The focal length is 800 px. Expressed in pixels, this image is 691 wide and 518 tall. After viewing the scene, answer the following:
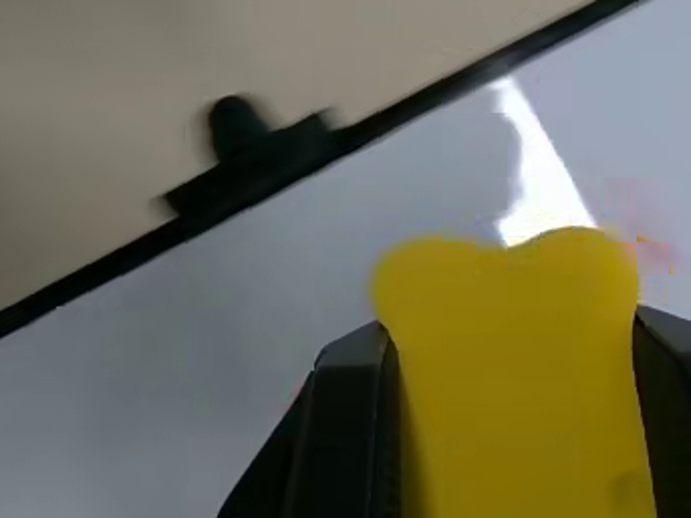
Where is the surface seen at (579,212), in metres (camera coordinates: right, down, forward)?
(0.038, -0.007, 0.125)

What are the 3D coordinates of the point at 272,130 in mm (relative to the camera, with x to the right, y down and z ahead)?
(-12, -22, 139)

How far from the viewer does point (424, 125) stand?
0.136 meters

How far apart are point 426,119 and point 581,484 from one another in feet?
0.235

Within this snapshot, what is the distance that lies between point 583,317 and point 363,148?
0.057m

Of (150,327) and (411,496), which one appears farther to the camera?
(150,327)

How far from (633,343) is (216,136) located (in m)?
0.081

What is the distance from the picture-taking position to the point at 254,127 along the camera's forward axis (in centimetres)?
14.0

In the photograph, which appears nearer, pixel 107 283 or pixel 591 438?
pixel 591 438

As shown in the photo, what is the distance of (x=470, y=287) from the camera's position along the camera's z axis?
9.6cm

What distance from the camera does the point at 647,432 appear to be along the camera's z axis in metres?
0.085

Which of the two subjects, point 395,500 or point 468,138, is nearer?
point 395,500

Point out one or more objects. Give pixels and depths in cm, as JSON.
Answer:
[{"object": "eraser", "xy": [522, 476], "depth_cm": 8.6}]

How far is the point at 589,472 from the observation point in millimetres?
85

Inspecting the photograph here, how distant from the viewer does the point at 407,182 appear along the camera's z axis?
0.133 metres

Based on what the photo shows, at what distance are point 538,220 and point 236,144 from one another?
0.173 feet

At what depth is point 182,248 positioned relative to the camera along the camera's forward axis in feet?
0.451

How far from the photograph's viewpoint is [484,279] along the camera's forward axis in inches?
3.80
